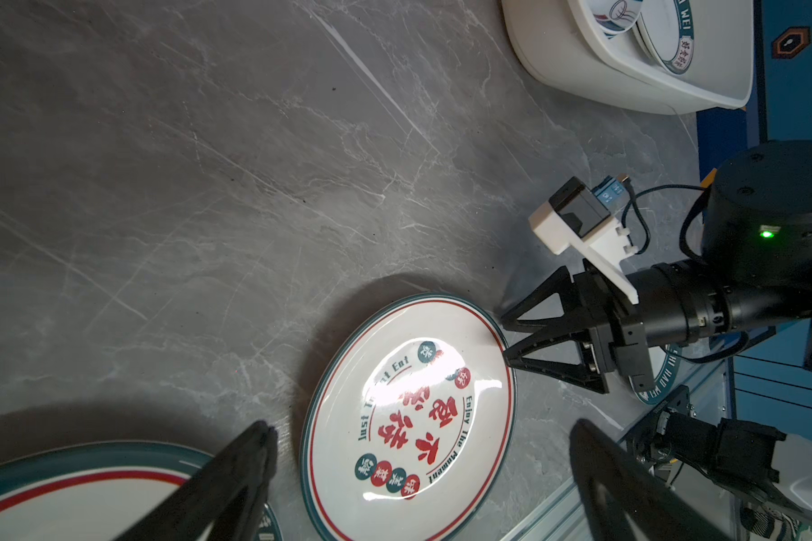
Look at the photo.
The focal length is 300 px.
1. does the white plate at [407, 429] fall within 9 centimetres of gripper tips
No.
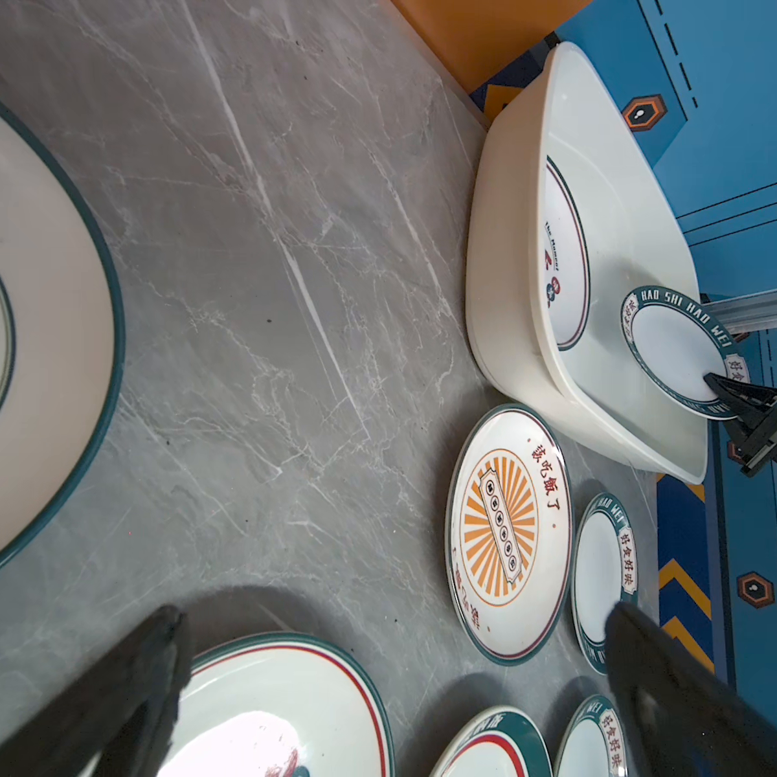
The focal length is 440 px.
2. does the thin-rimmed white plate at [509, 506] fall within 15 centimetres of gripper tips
No.
